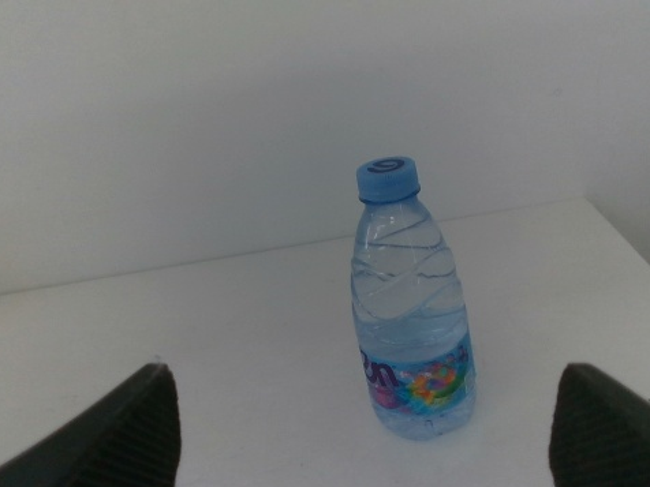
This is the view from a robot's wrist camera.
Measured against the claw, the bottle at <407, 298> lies right.
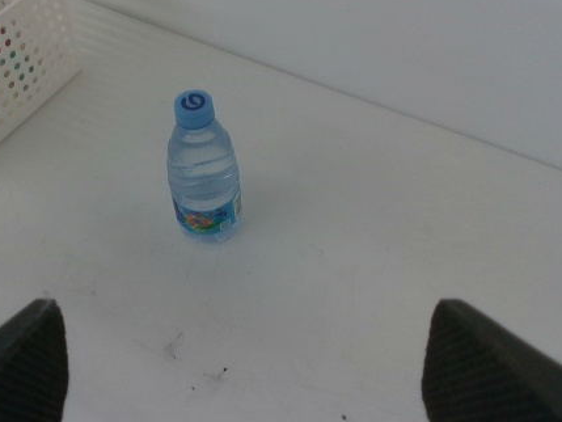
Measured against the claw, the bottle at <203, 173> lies left.
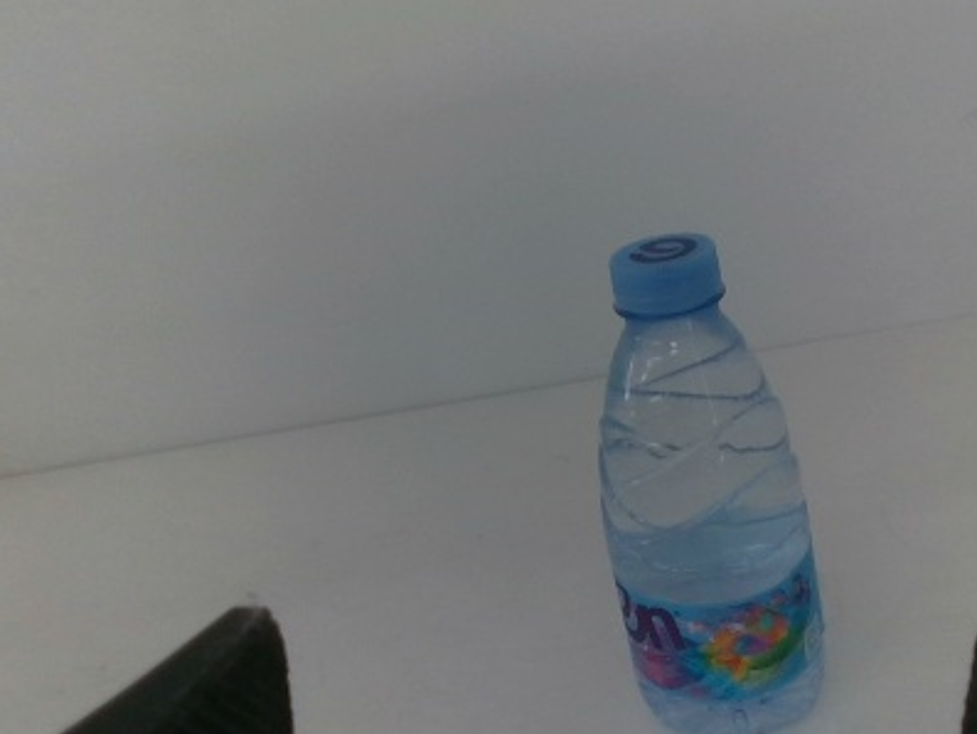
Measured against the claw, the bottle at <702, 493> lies right.
